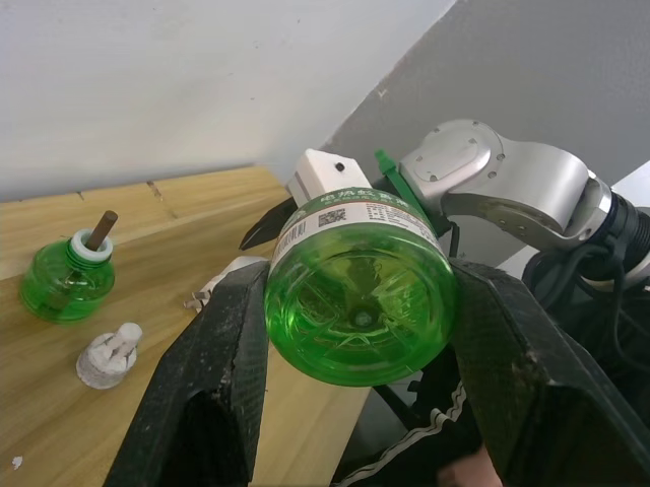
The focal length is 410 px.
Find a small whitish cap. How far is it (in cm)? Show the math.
Pixel: (107, 354)
Opposite edges: (94, 339), (130, 369)
Size in the image = √((130 - 94)² + (369 - 339)²) = 47 px
True size ≈ 2.6 cm
Distance = focal length × true size / size in the image = 410 × 2.6 / 47 = 22.7 cm
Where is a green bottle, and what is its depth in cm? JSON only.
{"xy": [361, 295], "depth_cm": 9.4}
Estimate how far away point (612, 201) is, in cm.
26.5
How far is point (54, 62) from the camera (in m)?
0.22
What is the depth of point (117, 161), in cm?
33.6
